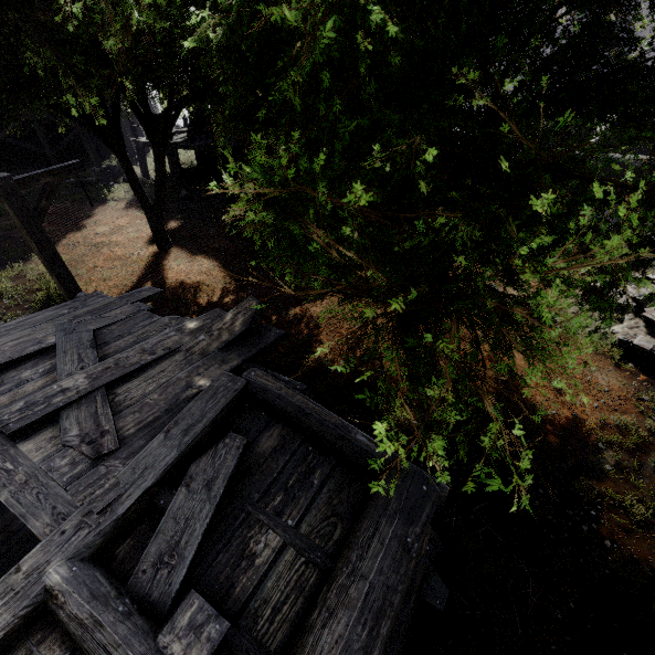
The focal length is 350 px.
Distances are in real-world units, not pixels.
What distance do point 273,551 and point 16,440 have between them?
294cm

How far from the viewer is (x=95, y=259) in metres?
13.6

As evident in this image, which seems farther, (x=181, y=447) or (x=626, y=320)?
(x=626, y=320)

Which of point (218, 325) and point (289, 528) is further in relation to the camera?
point (218, 325)

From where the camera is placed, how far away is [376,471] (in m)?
3.46

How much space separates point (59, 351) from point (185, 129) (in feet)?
62.9

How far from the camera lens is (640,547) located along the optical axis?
19.2 feet

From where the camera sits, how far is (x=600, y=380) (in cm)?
861

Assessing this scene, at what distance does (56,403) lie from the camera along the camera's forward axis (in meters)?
3.94

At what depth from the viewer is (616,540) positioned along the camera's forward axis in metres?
5.94

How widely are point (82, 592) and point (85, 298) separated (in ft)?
17.7

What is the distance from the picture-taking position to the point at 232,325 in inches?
207

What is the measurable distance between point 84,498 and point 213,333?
2627 millimetres

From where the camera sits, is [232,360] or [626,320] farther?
[626,320]

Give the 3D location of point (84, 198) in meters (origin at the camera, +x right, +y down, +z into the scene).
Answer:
(-12.68, -6.71, 18.44)

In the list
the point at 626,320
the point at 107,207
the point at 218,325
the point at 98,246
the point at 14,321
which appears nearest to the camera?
the point at 218,325

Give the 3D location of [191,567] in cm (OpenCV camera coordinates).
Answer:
(-111, 196, 285)

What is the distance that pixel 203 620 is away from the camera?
8.21ft

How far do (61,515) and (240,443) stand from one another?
157 cm

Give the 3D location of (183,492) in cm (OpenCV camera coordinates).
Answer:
(-128, 146, 310)

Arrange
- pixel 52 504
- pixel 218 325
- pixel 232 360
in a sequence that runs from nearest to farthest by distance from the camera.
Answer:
pixel 52 504, pixel 232 360, pixel 218 325

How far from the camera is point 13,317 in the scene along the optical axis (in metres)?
10.7

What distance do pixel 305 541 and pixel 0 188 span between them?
7.41 meters
